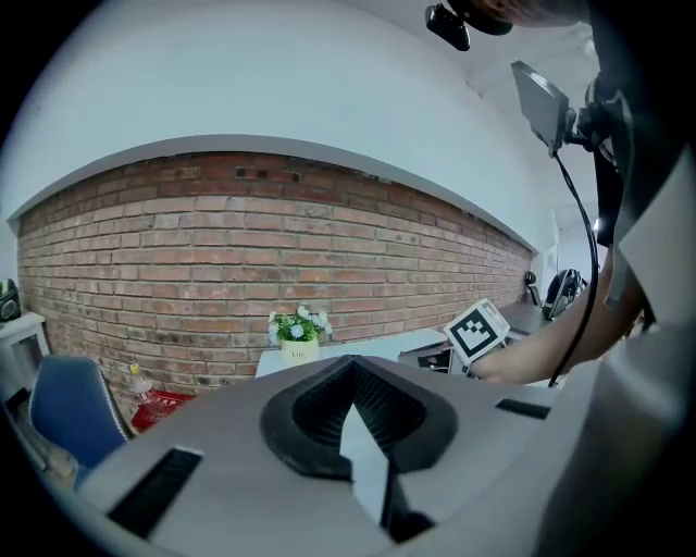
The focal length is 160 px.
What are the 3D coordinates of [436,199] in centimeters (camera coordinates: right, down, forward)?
(46.4, -40.4, 75.0)

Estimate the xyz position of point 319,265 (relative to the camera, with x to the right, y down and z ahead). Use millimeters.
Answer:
(-101, -39, 574)

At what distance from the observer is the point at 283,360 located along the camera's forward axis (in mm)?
480

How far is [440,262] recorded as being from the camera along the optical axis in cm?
79.3

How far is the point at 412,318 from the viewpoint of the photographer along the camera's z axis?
29.67 inches

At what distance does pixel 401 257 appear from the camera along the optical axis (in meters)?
0.697

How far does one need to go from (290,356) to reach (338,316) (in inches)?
9.04

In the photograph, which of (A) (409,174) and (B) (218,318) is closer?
(B) (218,318)

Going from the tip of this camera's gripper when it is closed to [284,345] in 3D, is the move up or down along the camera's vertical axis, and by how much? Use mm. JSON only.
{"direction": "down", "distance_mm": 160}

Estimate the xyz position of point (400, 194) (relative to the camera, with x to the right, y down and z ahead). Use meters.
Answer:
(0.237, -0.370, 0.668)

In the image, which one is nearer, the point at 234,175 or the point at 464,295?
the point at 234,175

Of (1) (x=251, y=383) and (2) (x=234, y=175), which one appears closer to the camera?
(1) (x=251, y=383)

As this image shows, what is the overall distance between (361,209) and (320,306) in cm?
40.1

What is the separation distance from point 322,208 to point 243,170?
0.311 metres

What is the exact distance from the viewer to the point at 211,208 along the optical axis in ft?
1.393

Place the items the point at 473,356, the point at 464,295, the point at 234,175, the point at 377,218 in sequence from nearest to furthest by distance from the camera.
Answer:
the point at 473,356 < the point at 234,175 < the point at 377,218 < the point at 464,295

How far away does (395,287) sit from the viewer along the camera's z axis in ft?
2.289

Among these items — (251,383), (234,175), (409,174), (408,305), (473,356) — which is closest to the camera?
(251,383)

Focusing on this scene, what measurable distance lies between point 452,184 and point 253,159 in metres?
0.809

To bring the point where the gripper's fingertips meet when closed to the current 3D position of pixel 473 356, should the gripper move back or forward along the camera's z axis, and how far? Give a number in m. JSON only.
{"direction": "forward", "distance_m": 0.071}

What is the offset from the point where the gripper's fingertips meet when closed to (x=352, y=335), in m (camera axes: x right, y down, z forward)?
(0.013, 0.186, 0.535)

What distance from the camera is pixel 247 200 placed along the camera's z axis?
0.465 meters

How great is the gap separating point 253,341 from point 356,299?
16.05 inches

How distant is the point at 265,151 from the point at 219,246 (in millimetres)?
341

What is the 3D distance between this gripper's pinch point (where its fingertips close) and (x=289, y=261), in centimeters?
48.4

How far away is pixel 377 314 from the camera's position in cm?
67.9

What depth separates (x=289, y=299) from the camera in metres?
0.547
